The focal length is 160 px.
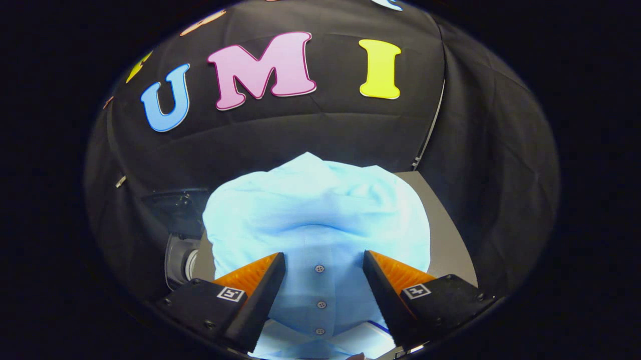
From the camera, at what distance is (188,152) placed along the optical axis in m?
0.518

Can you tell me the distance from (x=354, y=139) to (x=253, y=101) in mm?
408

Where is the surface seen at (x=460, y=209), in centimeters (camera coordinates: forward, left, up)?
(55.4, -62.4, -12.1)

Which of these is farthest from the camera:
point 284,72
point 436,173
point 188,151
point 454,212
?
point 436,173

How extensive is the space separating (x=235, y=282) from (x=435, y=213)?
255mm

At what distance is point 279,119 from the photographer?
514mm

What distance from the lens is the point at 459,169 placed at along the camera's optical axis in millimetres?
527

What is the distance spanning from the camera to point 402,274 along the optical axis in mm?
94

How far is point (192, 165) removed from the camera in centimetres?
56.7

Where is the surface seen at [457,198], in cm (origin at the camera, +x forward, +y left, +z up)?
(56.7, -60.7, -6.3)

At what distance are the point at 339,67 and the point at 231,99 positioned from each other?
15.15 inches

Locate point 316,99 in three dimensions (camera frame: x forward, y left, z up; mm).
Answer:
(473, 26, 335)

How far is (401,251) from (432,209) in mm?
105

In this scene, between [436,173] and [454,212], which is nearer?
[454,212]

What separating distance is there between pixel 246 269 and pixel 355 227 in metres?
0.114

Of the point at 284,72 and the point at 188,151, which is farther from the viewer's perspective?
the point at 188,151

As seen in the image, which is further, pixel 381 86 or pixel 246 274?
pixel 381 86

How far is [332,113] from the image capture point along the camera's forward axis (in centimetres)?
51.7

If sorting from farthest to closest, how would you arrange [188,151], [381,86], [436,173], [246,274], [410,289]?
[436,173], [188,151], [381,86], [246,274], [410,289]

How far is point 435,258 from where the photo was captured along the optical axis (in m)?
0.152

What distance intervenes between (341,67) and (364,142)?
350 mm

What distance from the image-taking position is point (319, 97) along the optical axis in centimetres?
46.9

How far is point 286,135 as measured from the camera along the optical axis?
21.99 inches
